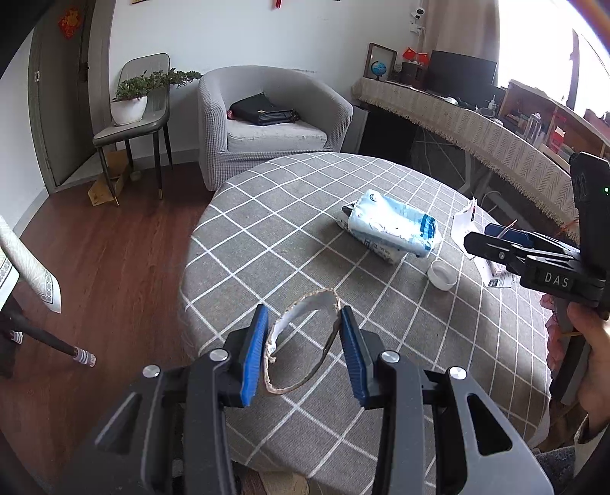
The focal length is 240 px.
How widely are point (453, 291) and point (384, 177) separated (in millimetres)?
226

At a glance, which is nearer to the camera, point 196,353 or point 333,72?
point 196,353

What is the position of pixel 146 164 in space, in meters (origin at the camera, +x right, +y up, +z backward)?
(-1.106, 0.623, -1.299)

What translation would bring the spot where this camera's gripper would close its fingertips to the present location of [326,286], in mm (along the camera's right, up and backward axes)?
(18, 9, -46)

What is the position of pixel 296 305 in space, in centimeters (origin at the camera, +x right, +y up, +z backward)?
(-0.4, -2.8, -12.1)

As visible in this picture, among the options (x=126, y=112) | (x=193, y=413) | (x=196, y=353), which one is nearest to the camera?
(x=193, y=413)

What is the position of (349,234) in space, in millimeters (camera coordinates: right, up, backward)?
(45, 18, -227)

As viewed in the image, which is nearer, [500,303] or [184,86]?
[500,303]

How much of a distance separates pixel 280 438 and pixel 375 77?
6.129ft

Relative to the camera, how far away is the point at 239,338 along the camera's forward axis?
0.091m

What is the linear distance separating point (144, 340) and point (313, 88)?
4.487 feet

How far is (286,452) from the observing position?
9.0cm

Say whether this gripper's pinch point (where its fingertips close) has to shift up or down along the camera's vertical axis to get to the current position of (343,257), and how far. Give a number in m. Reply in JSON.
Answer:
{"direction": "up", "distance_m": 0.030}

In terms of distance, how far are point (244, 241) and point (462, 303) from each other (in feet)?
0.687

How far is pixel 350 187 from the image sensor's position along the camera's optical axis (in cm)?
29.9

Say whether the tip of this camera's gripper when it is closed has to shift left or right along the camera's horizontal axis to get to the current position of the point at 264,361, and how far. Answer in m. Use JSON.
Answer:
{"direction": "left", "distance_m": 0.018}

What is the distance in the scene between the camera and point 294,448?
0.302 feet

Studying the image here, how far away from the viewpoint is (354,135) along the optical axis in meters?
1.459

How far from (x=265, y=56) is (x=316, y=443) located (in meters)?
1.679

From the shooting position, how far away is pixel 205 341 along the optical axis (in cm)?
13.0

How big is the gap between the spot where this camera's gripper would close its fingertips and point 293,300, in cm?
3.3

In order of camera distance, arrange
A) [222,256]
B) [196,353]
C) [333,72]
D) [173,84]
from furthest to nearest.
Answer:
[333,72], [173,84], [222,256], [196,353]

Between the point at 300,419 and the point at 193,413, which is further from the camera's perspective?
the point at 300,419

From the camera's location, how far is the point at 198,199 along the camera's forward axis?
3.662 ft

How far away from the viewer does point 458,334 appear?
0.510ft

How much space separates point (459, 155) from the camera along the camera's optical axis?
3.807ft
